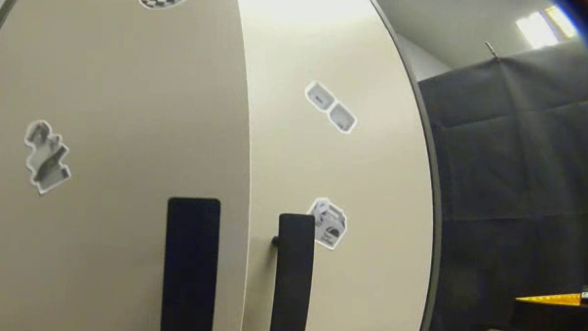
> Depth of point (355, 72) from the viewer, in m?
0.368 meters.
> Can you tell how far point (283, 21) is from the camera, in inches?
13.4 inches.
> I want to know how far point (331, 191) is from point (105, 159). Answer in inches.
7.7 inches.
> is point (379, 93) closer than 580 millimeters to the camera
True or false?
True.
